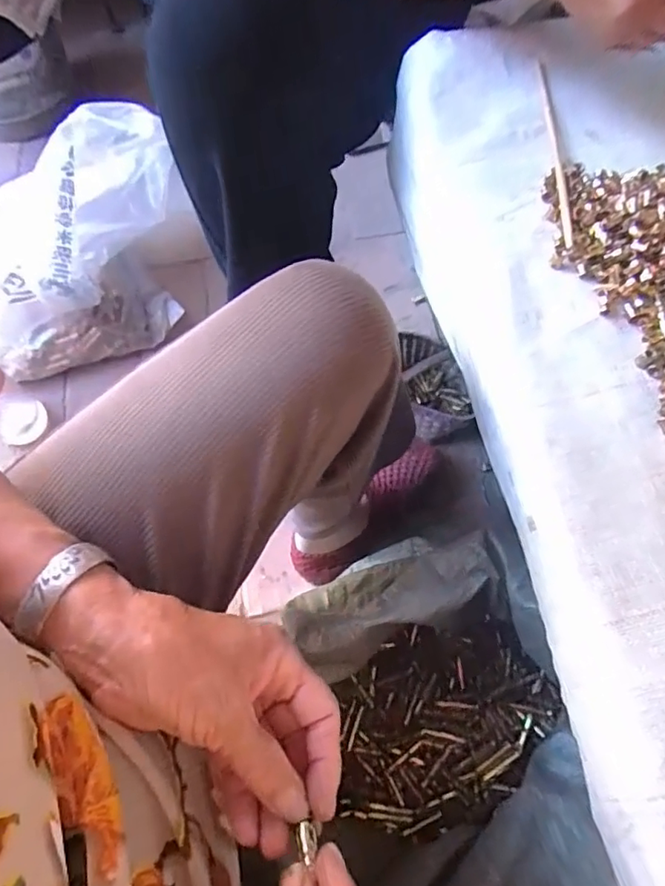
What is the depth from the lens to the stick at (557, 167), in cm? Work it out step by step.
Edges: (543, 64), (570, 250)
True size across the view ≈ 14.5 cm
Size in the image = √((570 - 543)² + (250 - 64)²) = 188 px
Focal length ≈ 550 px
Depth = focal length × true size / size in the image = 550 × 14.5 / 188 = 42.4 cm
